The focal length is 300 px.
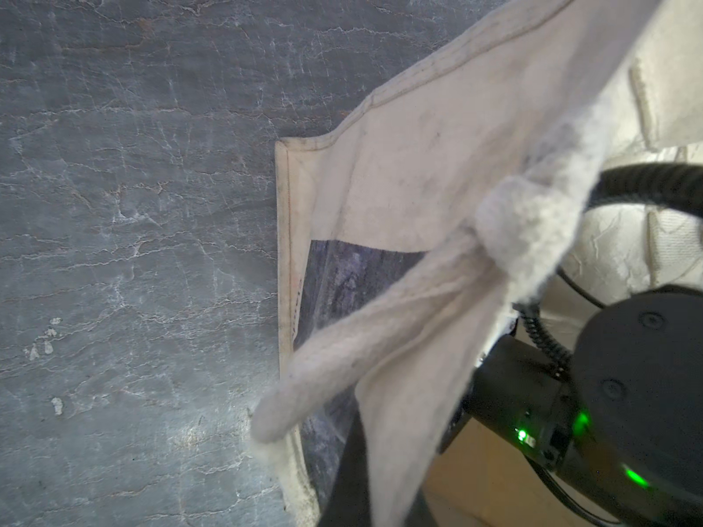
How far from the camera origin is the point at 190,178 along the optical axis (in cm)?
29.1

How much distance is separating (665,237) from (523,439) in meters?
0.158

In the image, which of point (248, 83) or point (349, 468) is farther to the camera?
point (248, 83)

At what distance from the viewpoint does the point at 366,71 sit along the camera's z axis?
0.334m

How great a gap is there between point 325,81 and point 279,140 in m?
0.081

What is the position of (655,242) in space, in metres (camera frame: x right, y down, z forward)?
(0.205, -0.013, 0.187)

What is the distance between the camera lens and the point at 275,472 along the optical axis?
12.71 inches

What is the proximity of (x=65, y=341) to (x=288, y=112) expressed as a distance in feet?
0.921

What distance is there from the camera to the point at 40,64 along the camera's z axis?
10.18 inches

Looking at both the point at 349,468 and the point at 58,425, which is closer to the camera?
the point at 349,468

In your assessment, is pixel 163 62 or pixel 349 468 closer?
pixel 349 468

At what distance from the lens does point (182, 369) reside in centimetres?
29.6

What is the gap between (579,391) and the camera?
0.299 feet

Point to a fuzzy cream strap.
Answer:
(376, 333)

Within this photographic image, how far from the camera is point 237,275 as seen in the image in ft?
1.003

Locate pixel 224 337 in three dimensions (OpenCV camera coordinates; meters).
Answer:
(-0.126, 0.070, 0.305)

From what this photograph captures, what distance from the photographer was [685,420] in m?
0.076

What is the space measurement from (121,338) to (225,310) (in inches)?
3.47
